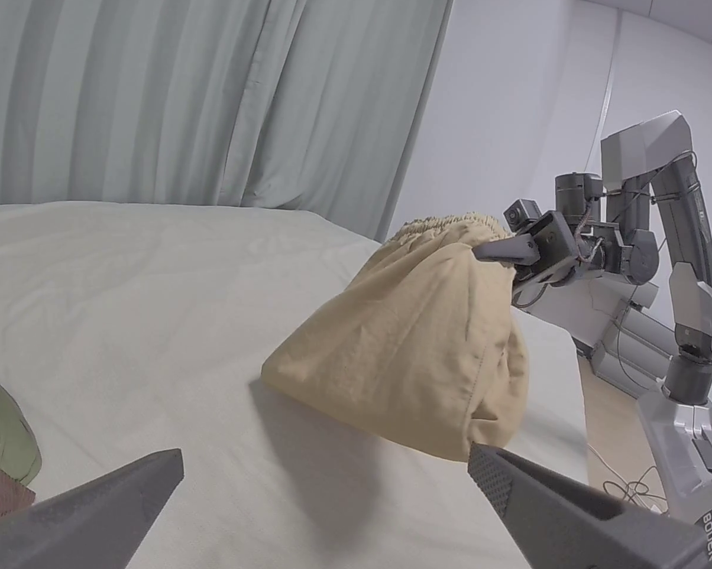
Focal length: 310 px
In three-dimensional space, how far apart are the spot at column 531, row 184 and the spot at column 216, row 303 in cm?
Around 258.7 centimetres.
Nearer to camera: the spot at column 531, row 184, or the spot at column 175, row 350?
The spot at column 175, row 350.
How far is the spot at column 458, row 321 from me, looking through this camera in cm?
Around 21.9 centimetres.
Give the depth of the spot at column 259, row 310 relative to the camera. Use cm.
Around 51.6 centimetres.
